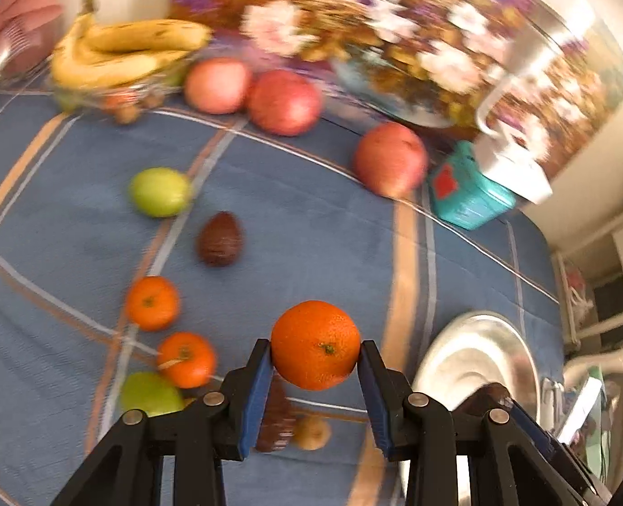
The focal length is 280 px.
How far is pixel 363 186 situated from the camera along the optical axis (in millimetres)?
279

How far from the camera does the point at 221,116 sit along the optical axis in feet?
0.859

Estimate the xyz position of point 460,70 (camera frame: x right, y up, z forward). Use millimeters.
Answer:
(166, 209, 230)

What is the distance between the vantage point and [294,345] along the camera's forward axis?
0.102m

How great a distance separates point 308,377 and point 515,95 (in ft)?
1.220

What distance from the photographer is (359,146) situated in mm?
265

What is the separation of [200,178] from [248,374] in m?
0.182

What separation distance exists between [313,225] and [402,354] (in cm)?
13.4

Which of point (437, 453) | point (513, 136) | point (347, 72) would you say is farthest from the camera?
point (347, 72)

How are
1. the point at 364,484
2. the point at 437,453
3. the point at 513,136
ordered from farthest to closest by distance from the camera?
1. the point at 513,136
2. the point at 364,484
3. the point at 437,453

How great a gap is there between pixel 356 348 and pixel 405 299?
14.0 cm

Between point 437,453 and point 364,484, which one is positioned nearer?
point 437,453

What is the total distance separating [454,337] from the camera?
0.220 metres

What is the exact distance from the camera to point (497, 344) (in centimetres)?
24.6

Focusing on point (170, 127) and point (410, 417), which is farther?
point (170, 127)

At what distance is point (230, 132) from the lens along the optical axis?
25.3 cm

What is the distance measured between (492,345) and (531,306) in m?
0.158

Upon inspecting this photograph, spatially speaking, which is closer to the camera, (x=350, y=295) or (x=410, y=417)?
(x=410, y=417)

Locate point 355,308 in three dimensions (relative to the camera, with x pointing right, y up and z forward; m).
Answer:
(0.035, -0.044, 0.217)

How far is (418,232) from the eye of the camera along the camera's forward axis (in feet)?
0.910

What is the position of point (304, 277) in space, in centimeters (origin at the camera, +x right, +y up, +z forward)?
(-0.5, -1.9, 21.4)

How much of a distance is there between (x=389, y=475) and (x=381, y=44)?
41.3 cm

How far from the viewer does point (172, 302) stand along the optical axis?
0.157 m
